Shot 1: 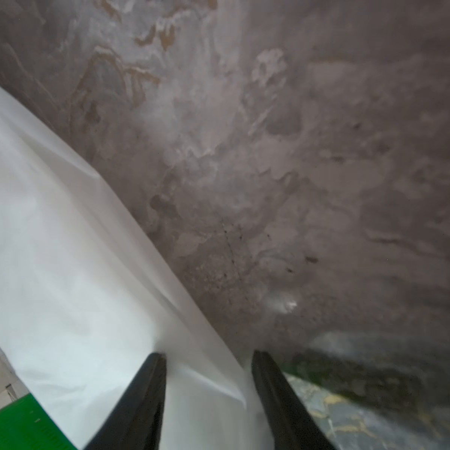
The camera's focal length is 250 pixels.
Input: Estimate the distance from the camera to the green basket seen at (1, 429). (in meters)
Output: 0.263 m
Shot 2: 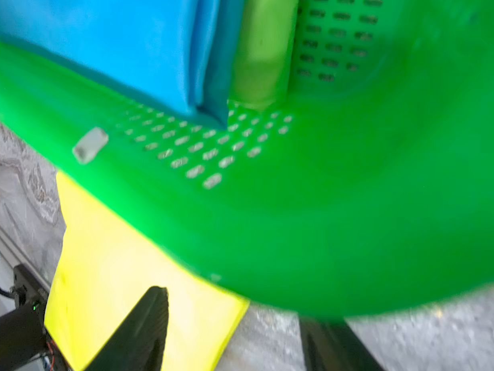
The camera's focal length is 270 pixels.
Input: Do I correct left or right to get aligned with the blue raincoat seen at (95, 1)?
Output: Left
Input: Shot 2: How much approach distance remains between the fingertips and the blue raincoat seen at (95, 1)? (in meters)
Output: 0.069 m
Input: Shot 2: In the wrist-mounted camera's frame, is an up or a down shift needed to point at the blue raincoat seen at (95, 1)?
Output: Up
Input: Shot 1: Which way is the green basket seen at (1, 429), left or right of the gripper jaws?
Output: Left
